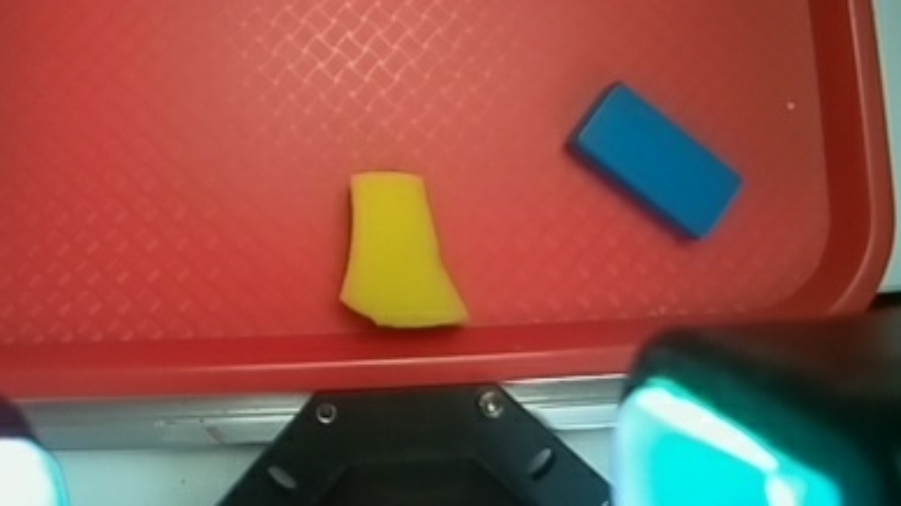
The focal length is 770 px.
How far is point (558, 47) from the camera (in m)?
0.312
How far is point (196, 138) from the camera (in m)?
0.308
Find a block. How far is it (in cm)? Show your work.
Position in the image: (656, 158)
Endpoints: (591, 111), (726, 214)
Size in the image = √((726 - 591)² + (214 - 111)²) = 170 px
Actual size ≈ 6.8 cm
Distance = focal length × actual size / size in the image = 770 × 6.8 / 170 = 30.8 cm
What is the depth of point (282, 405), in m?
0.303
